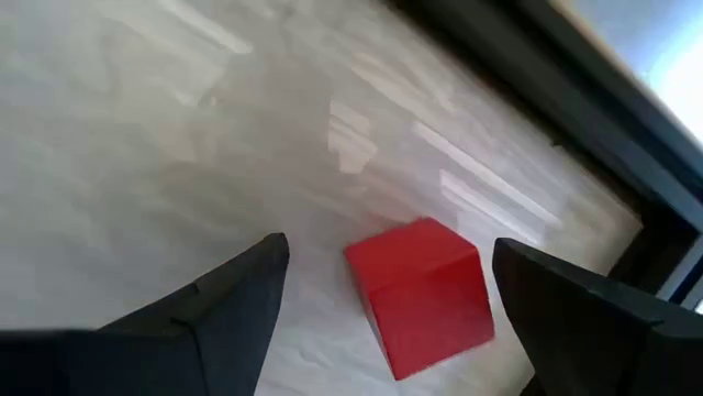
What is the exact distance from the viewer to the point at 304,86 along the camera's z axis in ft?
0.323

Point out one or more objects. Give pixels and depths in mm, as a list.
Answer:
- small red plastic cube [423,294]: 86 mm

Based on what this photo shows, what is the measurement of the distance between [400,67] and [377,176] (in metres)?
0.032

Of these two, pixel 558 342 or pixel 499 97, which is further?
pixel 499 97

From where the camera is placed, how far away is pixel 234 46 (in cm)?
9.3

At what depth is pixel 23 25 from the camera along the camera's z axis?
0.083m

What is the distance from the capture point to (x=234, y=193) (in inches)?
3.98

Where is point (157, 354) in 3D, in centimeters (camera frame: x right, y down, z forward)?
(-2.8, 2.2, 5.0)

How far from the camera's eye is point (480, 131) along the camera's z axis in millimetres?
112

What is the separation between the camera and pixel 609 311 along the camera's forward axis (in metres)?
0.064

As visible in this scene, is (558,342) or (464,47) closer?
(558,342)

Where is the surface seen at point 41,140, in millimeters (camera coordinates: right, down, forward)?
(-78, -15, 88)

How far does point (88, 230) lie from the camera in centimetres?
9.5

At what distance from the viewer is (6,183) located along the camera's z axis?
89 mm

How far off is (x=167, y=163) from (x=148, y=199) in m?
0.011

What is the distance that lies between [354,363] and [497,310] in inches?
2.19

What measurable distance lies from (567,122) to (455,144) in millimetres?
37

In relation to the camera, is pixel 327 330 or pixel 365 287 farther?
pixel 327 330
